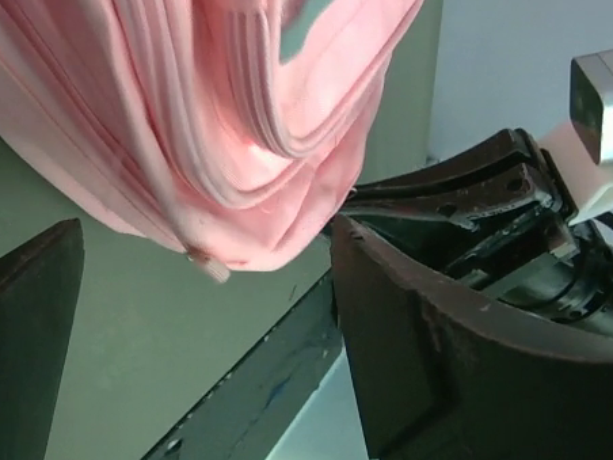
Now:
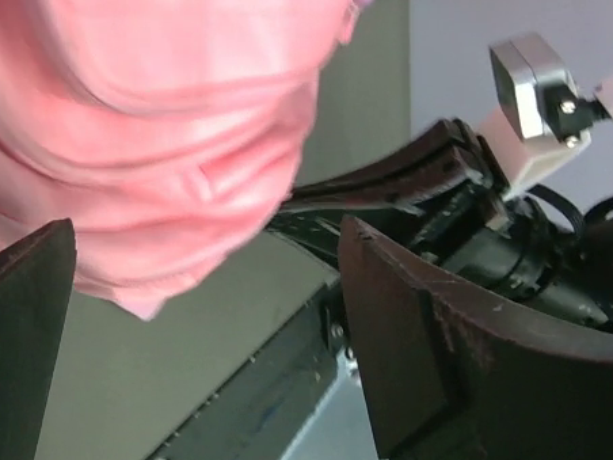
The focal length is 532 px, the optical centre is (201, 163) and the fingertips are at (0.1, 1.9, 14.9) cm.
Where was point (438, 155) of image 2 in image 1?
[502, 170]
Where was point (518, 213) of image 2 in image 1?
[577, 236]
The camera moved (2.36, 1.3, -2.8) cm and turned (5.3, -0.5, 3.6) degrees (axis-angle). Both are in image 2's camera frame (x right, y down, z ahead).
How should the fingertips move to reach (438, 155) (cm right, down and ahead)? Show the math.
Match in image 1: (502, 170)
Lens distortion: small
Corrected for the turn = (502, 170) rotated by (-5.3, 0.5, -3.6) degrees = (511, 200)
Shift in x = 511 − 438 = 73 px
Pixels from centre = 511 − 201 = 310 px
Depth = (focal length × move right − pixels from centre × move ahead) / shift = (532 × 2.36 − 310 × (-2.8)) / 73 = (1255.52 − (-868)) / 73 = 2123.52 / 73 = 29.1 cm
Right of the camera ≈ 13.2 cm
Down from the camera ≈ -0.5 cm
Offset = (right, down, depth) − fingertips = (13.2, -0.5, 29.1) − (0.1, 1.9, 14.9) = (13.1, -2.4, 14.2) cm
Between the fingers? no
